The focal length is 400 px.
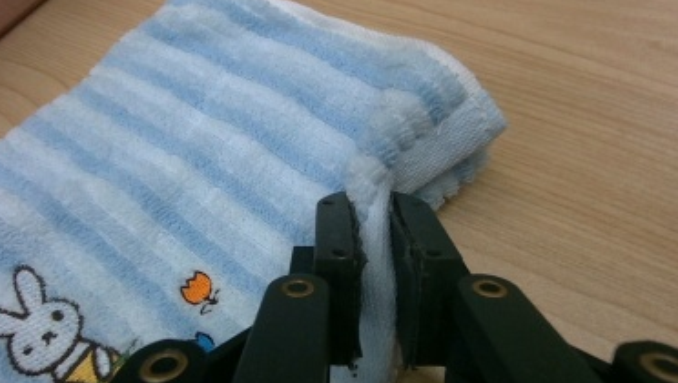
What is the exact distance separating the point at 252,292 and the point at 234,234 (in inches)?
0.57

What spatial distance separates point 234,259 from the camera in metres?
0.09

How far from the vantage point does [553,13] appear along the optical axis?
0.15 meters

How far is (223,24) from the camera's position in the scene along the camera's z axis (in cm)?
13.6

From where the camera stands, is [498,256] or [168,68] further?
[168,68]

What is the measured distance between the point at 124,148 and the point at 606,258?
0.13m

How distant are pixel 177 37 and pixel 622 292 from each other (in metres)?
0.16

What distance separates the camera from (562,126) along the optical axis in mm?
127

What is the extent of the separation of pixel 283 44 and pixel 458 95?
0.06m

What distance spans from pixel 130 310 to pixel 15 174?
55mm

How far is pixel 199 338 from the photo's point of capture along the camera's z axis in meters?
0.08

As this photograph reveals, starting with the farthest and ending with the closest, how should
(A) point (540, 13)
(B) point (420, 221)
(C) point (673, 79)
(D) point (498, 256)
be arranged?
(A) point (540, 13), (C) point (673, 79), (D) point (498, 256), (B) point (420, 221)

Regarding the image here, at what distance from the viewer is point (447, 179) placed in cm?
10.1

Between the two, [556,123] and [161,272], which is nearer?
[161,272]

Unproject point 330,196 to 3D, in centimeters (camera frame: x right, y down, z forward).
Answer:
(-0.2, 0.1, 9.2)

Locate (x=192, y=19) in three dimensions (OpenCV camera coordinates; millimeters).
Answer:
(-52, -61, 140)

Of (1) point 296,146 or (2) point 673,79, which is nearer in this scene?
(1) point 296,146

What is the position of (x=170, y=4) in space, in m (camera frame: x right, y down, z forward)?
(-0.066, -0.073, 0.154)

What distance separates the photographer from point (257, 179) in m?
0.10

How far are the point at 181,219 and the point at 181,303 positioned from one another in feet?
0.07

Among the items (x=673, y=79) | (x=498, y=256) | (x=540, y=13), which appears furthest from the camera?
(x=540, y=13)

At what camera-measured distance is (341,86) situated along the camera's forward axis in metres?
0.11

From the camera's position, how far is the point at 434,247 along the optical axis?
75 mm
